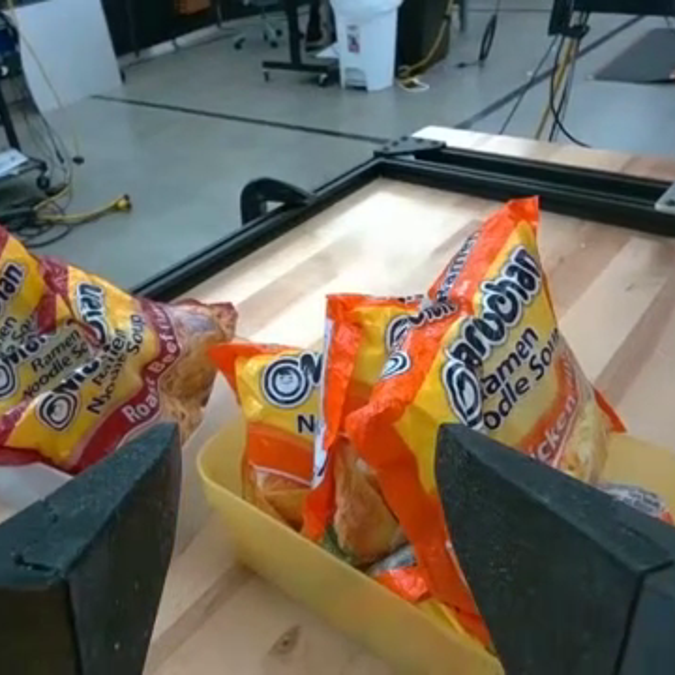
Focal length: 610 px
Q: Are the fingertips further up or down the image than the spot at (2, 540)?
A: up
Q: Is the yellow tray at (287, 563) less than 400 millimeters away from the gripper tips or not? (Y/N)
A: Y
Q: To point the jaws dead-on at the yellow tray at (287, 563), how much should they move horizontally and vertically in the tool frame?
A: 4 millimeters right, then 124 millimeters down
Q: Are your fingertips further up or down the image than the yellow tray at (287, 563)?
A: up
